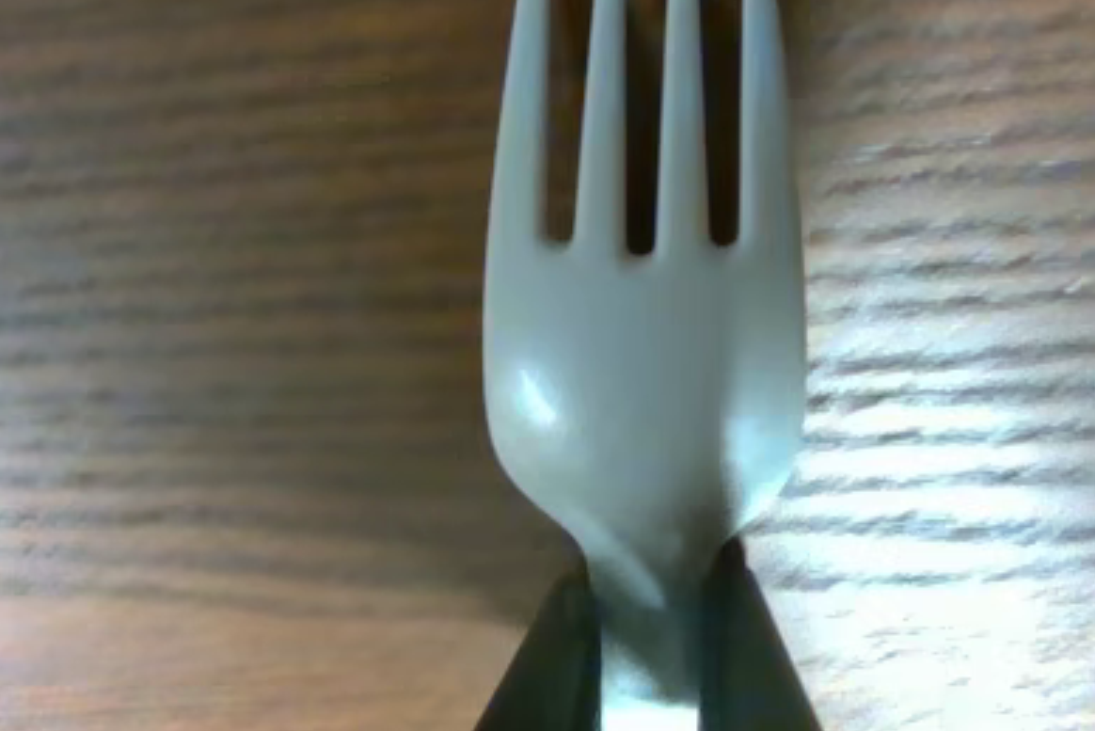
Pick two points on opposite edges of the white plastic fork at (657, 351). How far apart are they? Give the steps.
Real size ≈ 2.7 cm
Opposite edges: (484, 351), (802, 351)
Size in pixels = 802 - 484 = 318 px
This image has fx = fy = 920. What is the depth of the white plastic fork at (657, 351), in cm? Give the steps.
Depth = focal length · real size / size in pixels = 920 · 2.7 / 318 = 7.8 cm
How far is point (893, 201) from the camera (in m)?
0.078
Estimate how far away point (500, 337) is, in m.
0.077
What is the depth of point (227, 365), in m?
0.085
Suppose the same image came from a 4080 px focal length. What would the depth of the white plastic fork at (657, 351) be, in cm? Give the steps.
Depth = focal length · real size / size in pixels = 4080 · 2.7 / 318 = 34.6 cm
